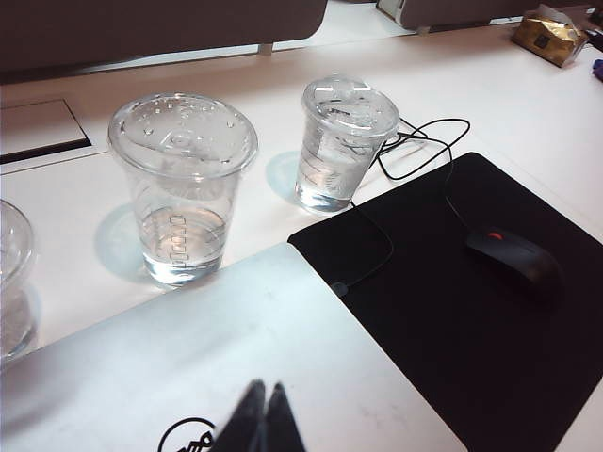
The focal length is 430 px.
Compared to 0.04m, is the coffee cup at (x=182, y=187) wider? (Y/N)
Y
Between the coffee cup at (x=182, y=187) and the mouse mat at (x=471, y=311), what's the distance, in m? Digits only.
0.303
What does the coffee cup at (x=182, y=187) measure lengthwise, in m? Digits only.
0.146
